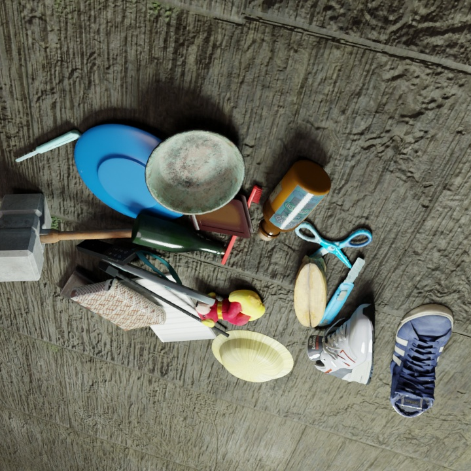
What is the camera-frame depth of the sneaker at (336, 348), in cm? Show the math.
Opposite edges: (364, 303), (364, 384)
Real size across the line of sight ≈ 15.7 cm
Size in the image = 384 − 303 = 81 px
Focal length ≈ 600 px
Distance = focal length × real size / size in the image = 600 × 15.7 / 81 = 116.3 cm
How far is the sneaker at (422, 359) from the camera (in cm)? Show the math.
Opposite edges: (432, 303), (402, 415)
Real size across the line of sight ≈ 21.5 cm
Size in the image = √((432 − 402)² + (415 − 303)²) = 116 px
Distance = focal length × real size / size in the image = 600 × 21.5 / 116 = 111.2 cm
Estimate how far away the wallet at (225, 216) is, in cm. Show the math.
Opposite edges: (191, 216), (249, 216)
Real size across the line of sight ≈ 10.0 cm
Size in the image = 249 − 191 = 58 px
Distance = focal length × real size / size in the image = 600 × 10.0 / 58 = 103.4 cm
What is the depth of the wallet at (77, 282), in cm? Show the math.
Opposite edges: (61, 296), (91, 272)
Real size across the line of sight ≈ 8.5 cm
Size in the image = √((91 − 61)² + (296 − 272)²) = 38 px
Distance = focal length × real size / size in the image = 600 × 8.5 / 38 = 134.2 cm
